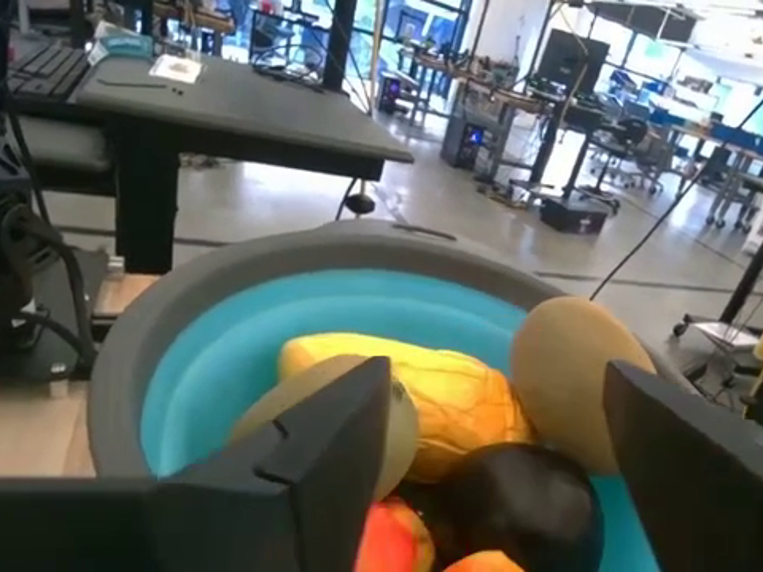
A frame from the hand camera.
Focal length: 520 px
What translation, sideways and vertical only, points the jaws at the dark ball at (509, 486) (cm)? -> right by 1 centimeter, down by 6 centimeters
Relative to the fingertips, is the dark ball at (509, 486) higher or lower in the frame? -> lower
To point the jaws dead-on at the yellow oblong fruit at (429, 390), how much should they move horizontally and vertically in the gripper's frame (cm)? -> left by 2 centimeters, down by 5 centimeters
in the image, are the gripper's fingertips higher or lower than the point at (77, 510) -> higher
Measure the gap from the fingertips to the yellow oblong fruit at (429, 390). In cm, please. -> 10 centimeters
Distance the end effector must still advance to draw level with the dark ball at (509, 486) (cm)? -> 4 centimeters
